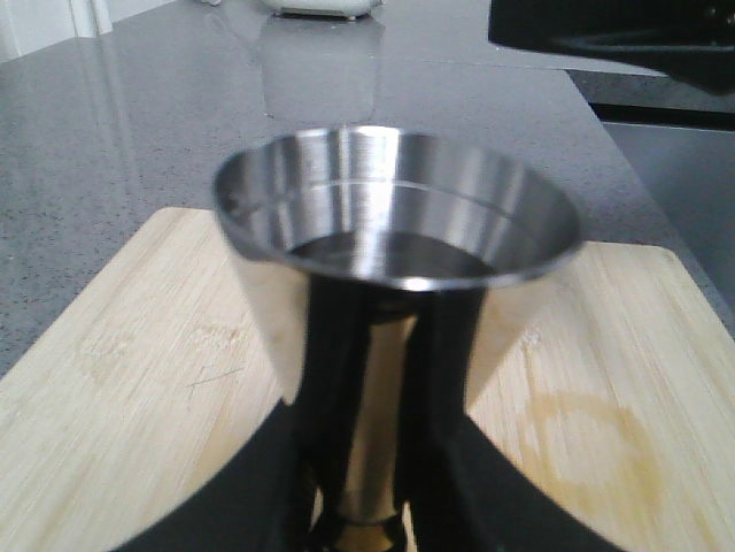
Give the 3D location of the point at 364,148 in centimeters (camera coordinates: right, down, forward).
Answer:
(-0.1, -1.7, 9.3)

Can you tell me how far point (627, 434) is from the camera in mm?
191

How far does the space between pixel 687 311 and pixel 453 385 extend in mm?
224

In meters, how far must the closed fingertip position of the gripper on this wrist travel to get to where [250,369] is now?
0.103

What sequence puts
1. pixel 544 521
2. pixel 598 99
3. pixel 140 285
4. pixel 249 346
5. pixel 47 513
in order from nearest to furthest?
pixel 544 521 → pixel 47 513 → pixel 249 346 → pixel 140 285 → pixel 598 99

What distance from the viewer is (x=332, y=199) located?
0.094 meters

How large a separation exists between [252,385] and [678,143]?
28.35 inches

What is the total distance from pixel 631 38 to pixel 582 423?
122mm

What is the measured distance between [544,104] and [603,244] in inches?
12.52

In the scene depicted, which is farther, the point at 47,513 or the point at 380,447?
the point at 47,513

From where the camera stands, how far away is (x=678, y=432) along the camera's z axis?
0.630 ft

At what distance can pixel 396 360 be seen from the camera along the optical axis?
0.203 feet

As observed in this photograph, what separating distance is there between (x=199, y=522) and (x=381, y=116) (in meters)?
0.485

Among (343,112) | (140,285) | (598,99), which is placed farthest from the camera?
(598,99)

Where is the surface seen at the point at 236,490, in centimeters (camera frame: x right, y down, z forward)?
(-1.7, 3.0, 7.1)

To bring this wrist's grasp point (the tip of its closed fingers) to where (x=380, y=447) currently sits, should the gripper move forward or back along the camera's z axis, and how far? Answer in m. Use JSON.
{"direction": "back", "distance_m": 0.039}

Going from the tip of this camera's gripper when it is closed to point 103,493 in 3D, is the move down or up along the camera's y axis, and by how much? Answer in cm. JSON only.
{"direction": "down", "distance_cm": 3.6}

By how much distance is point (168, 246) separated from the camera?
0.280m

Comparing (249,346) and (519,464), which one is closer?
(519,464)

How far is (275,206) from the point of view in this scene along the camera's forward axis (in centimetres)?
8.8

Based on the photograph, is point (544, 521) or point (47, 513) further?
point (47, 513)

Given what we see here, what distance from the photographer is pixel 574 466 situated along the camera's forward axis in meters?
0.179

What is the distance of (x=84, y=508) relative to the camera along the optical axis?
16.0 cm

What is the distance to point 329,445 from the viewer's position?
8.0 cm

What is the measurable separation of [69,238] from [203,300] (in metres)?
0.124

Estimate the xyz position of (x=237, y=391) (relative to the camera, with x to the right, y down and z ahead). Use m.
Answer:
(-0.046, 0.049, 0.200)

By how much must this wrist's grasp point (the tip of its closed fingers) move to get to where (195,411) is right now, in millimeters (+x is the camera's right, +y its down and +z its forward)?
(-58, 20, 76)
